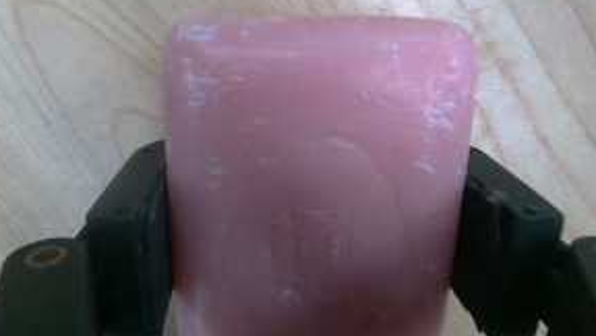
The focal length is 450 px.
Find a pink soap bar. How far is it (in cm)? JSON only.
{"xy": [319, 104], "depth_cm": 6.9}
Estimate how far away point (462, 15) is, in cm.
9.5
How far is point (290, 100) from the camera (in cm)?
6.9
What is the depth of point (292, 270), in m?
0.077
